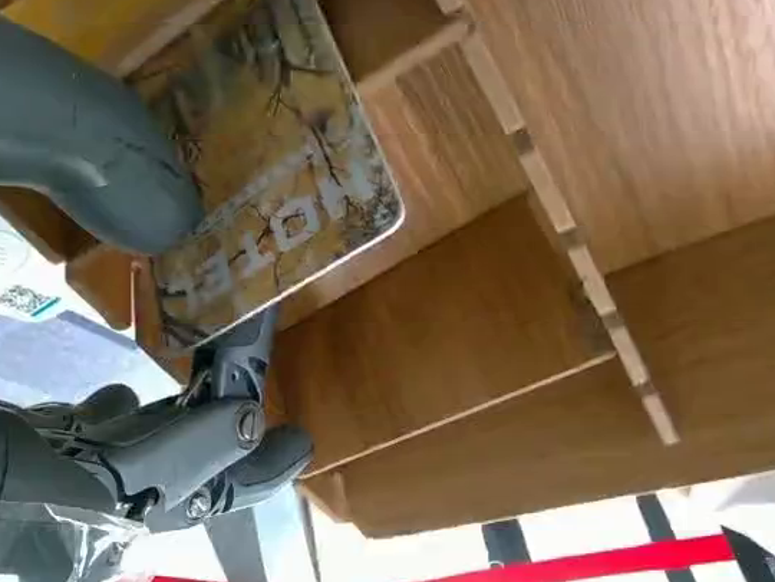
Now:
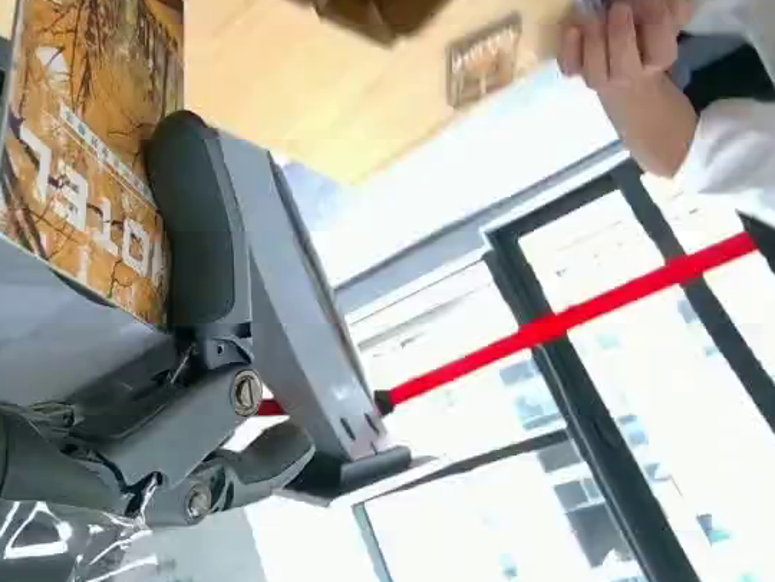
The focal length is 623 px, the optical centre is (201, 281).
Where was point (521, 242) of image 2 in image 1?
hidden
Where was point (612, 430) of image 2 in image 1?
out of view
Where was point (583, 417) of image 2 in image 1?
out of view
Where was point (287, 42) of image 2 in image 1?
hidden
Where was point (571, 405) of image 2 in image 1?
out of view
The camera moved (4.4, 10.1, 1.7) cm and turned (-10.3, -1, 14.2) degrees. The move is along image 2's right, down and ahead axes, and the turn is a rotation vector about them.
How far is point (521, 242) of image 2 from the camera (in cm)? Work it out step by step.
In image 1: hidden, so can't triangulate
Depth ≈ 324.6 cm
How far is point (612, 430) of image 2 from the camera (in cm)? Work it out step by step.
In image 1: out of view, so can't triangulate
Depth ≈ 266.8 cm
